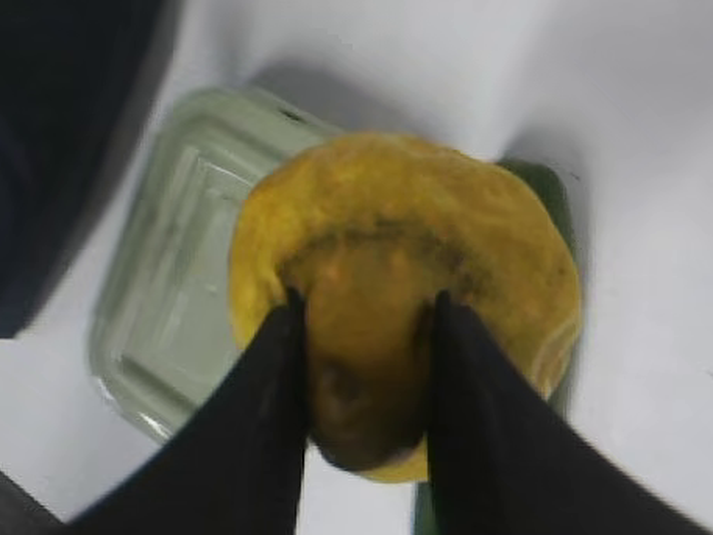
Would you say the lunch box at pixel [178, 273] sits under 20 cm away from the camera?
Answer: No.
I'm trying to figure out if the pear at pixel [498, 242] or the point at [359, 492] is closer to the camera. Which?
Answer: pear at pixel [498, 242]
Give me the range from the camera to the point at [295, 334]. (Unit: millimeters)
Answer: 108
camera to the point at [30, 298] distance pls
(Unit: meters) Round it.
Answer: 0.39
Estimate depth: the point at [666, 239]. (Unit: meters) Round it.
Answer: 0.29
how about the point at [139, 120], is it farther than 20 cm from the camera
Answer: Yes.
